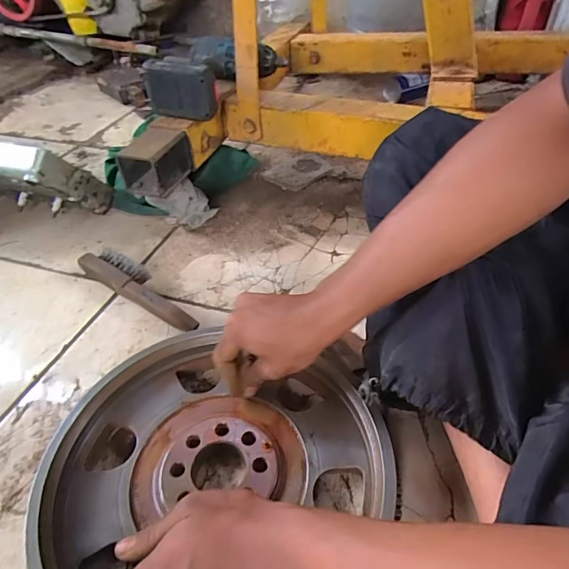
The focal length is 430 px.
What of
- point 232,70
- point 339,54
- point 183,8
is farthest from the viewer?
point 183,8

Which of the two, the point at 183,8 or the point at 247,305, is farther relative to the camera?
the point at 183,8

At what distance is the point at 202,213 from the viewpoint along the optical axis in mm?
705

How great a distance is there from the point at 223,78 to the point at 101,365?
0.552m

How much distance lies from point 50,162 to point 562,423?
0.694 m

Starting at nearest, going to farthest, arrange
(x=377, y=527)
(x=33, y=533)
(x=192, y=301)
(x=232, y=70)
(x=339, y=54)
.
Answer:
1. (x=377, y=527)
2. (x=33, y=533)
3. (x=192, y=301)
4. (x=232, y=70)
5. (x=339, y=54)

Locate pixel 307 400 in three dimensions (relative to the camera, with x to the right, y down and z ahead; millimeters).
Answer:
(26, 131, 479)

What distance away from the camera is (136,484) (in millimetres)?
392

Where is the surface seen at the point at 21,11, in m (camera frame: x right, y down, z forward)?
(-0.798, -0.828, 1.292)

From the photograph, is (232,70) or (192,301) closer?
(192,301)

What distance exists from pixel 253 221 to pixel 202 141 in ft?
0.514

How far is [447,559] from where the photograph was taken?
19.3 centimetres

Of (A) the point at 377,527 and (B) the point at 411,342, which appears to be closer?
(A) the point at 377,527

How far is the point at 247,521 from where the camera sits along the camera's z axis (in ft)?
0.950

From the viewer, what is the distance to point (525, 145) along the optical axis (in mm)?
307

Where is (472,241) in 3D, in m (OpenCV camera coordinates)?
(0.151, -0.035, 0.343)

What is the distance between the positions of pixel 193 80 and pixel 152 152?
0.403ft

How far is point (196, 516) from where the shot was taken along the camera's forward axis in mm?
297

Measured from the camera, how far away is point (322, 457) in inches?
15.97

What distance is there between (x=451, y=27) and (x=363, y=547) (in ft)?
2.657

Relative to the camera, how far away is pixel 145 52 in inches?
50.89

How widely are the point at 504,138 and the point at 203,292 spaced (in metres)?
0.432

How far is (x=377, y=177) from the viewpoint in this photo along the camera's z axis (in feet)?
1.488
